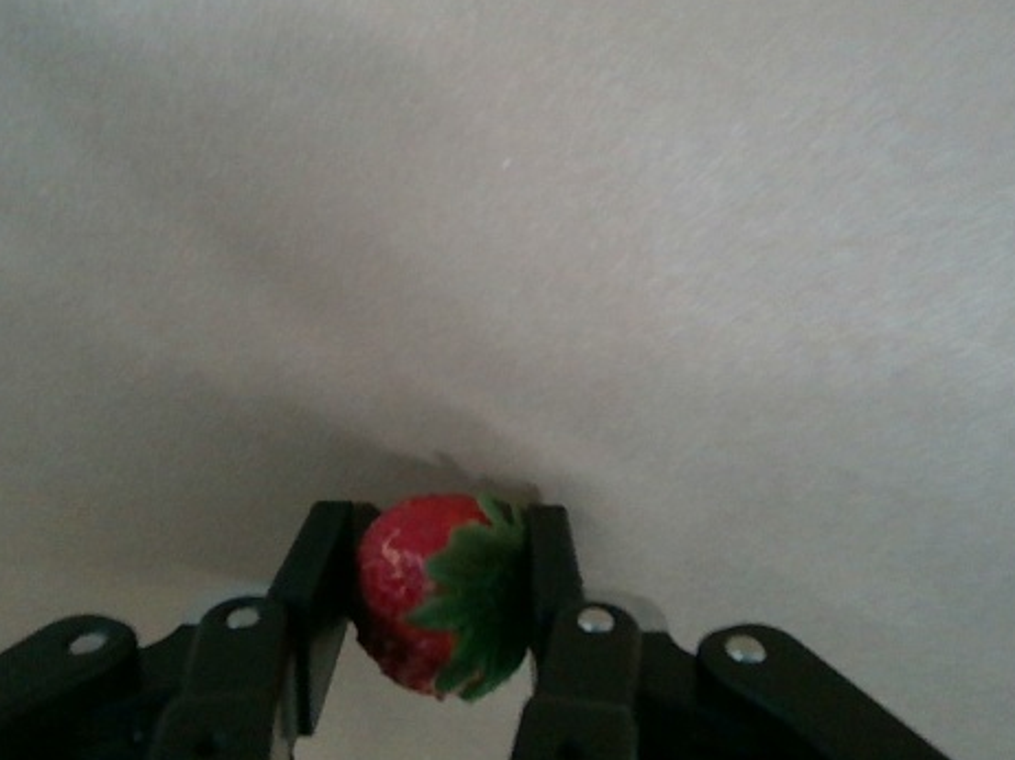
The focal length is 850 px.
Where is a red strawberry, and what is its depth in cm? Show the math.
Pixel: (444, 572)
Edges: (442, 495), (442, 697)
Size in pixels = 697 − 495 = 202 px
Real size ≈ 3.0 cm
Distance from the camera = focal length × real size ÷ size in pixels = 850 × 3.0 ÷ 202 = 12.6 cm
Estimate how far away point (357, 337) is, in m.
0.152
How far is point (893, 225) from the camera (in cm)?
15.2
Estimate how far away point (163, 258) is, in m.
0.150
